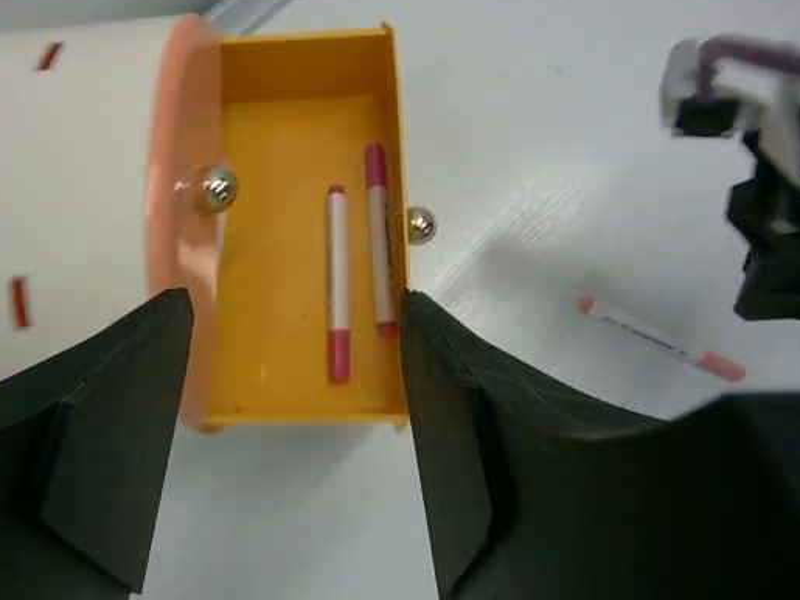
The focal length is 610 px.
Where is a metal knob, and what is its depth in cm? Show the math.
Pixel: (215, 181)
Edges: (217, 167), (217, 212)
Apparent size = 212 - 167 = 45 px
True size ≈ 2.1 cm
Distance = focal length · true size / apparent size = 610 · 2.1 / 45 = 28.5 cm
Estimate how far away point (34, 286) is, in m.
0.248
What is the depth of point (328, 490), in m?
0.447
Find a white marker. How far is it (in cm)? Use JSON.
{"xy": [712, 362], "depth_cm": 44.8}
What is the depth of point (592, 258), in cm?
47.7
